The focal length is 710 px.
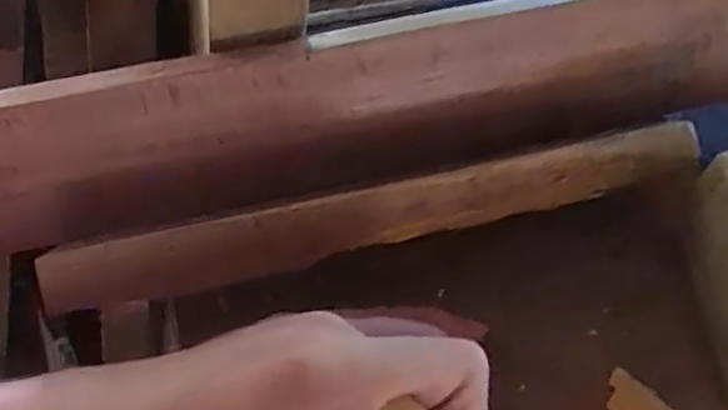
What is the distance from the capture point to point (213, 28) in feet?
0.87

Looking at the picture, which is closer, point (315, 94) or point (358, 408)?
point (358, 408)

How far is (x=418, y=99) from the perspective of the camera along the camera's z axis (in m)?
0.27

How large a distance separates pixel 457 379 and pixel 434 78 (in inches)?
4.92

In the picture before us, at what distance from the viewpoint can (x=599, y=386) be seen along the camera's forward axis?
24.0 centimetres

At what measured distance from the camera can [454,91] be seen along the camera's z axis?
0.27 m

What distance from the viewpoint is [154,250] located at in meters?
0.24

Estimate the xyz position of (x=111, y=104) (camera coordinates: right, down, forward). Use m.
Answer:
(-0.090, -0.036, 0.252)

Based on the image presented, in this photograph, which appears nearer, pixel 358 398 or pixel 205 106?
pixel 358 398

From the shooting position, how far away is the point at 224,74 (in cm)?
25.5

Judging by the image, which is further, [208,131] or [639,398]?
[208,131]

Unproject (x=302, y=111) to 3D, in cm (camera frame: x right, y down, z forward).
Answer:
(-2.4, -3.5, 26.9)

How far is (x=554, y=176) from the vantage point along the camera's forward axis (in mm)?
252

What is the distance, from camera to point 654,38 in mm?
283

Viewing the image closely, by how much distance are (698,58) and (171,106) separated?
0.21 metres

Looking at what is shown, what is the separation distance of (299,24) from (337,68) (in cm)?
2.5

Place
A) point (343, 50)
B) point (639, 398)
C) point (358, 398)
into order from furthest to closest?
point (343, 50)
point (639, 398)
point (358, 398)

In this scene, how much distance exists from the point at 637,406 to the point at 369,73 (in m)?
0.15

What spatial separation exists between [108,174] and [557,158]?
16.6 centimetres

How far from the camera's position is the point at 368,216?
24.8 cm

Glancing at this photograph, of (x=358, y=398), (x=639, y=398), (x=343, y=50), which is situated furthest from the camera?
(x=343, y=50)

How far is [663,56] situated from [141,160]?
0.699ft

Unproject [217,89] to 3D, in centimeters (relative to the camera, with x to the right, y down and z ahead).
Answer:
(-5.3, -4.2, 25.7)
